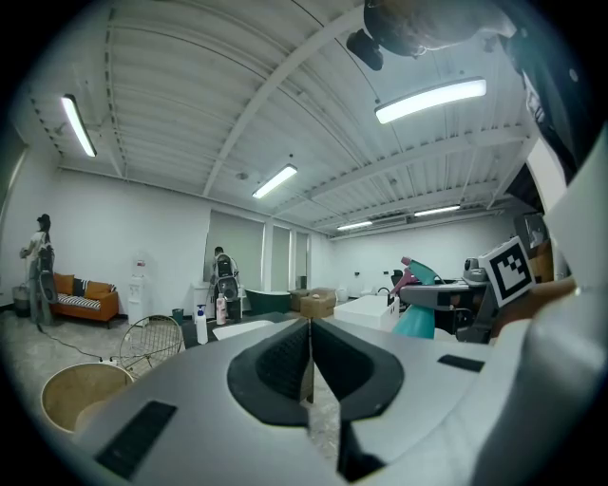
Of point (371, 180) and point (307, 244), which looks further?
point (307, 244)

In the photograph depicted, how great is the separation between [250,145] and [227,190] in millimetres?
1551

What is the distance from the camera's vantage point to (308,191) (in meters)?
3.08

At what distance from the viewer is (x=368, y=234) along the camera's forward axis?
4.97 meters

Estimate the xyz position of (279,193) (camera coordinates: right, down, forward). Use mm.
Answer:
(-589, -1140, 3166)

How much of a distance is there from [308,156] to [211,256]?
9.598 feet

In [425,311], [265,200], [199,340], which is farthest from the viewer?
[265,200]

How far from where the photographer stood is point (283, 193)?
316.5 cm

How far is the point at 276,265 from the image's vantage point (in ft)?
13.87

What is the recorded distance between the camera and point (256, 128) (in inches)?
57.88

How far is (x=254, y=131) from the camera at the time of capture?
4.970 feet

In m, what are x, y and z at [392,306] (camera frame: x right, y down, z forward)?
(1.438, 1.050, 2.032)

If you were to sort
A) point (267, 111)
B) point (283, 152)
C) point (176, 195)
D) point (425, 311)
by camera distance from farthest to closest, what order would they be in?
point (176, 195) → point (283, 152) → point (267, 111) → point (425, 311)

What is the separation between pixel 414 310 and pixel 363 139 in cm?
217.8

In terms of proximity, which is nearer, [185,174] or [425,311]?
[425,311]

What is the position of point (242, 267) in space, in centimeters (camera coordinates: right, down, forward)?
(-161.7, 63.8, 349.4)

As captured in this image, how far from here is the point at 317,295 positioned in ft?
11.17

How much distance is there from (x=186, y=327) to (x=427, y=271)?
1191 mm

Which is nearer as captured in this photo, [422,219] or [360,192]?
[360,192]

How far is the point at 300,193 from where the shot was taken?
3.16 m

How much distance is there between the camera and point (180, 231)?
2.44 metres

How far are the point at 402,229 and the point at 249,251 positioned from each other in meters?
4.81

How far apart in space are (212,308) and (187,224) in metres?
1.85
